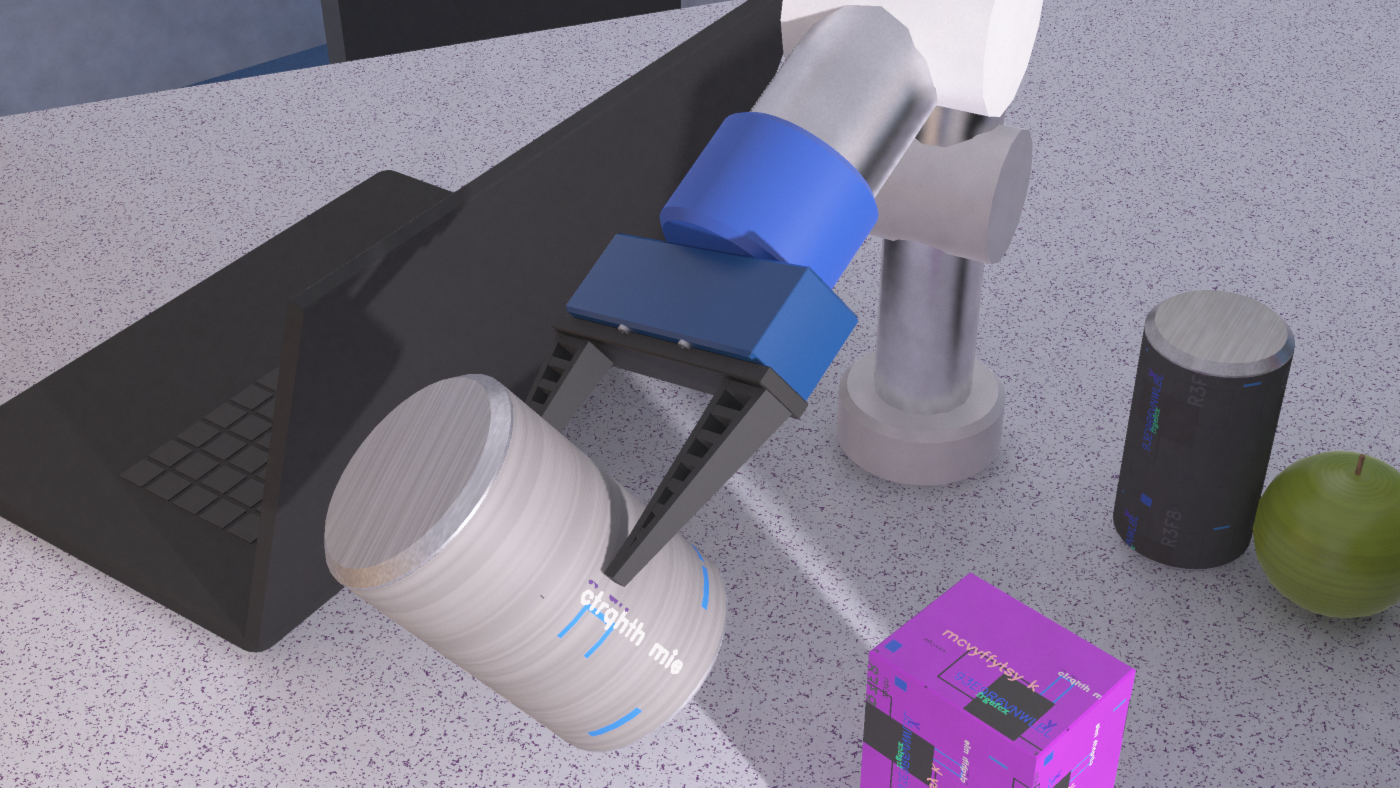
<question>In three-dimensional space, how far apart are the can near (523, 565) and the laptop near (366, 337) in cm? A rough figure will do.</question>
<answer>23 centimetres</answer>
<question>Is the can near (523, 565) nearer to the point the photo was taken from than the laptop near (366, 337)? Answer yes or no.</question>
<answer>yes</answer>
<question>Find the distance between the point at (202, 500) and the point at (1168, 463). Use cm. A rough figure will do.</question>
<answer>46 centimetres</answer>
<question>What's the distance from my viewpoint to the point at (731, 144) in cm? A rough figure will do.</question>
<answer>57 centimetres</answer>
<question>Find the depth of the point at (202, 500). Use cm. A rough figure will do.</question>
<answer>89 centimetres</answer>
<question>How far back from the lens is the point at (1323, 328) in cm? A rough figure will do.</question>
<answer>103 centimetres</answer>
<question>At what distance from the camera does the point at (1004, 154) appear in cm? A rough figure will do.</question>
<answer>82 centimetres</answer>
